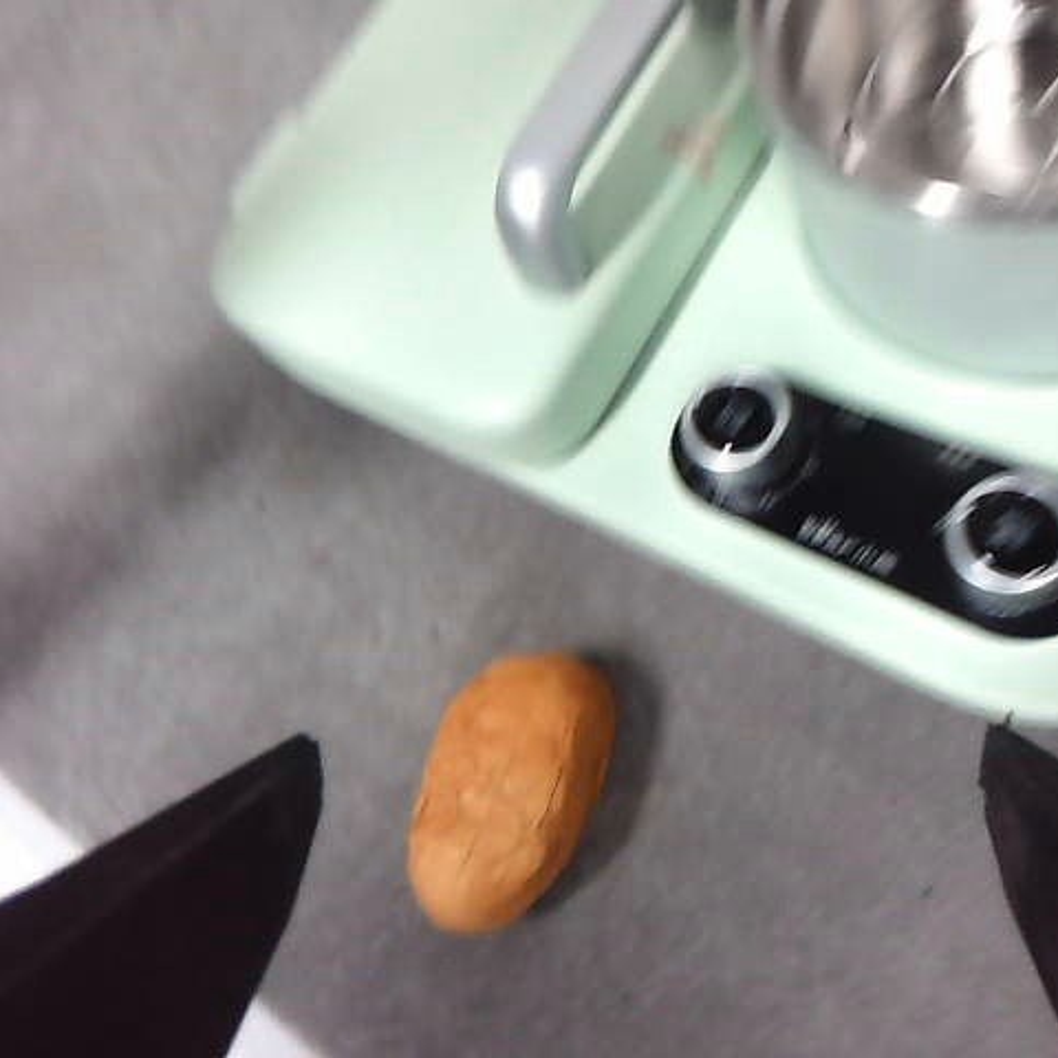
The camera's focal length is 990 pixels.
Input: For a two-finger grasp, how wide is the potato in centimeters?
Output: ~5.3 centimetres
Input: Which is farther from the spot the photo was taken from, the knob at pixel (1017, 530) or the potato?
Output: the potato
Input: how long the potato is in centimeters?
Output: ~8.8 centimetres
